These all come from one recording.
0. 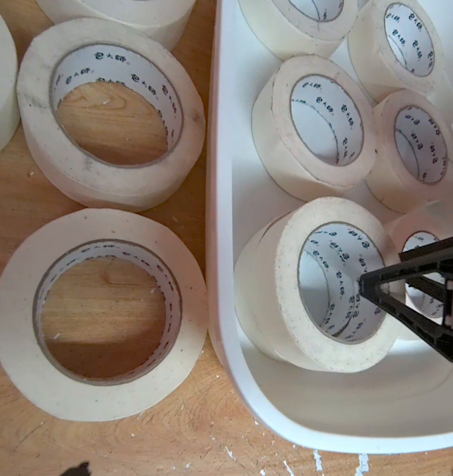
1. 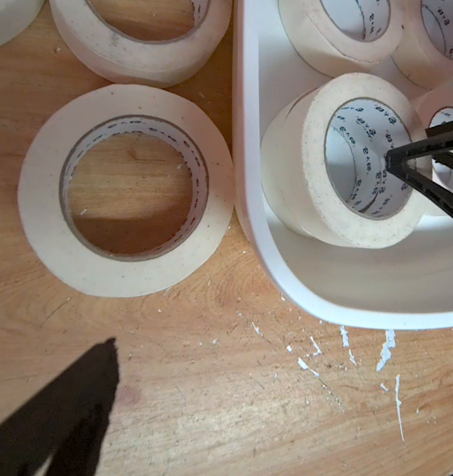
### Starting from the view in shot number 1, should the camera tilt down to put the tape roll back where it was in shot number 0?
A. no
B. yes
A. no

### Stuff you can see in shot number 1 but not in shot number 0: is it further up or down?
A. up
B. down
B. down

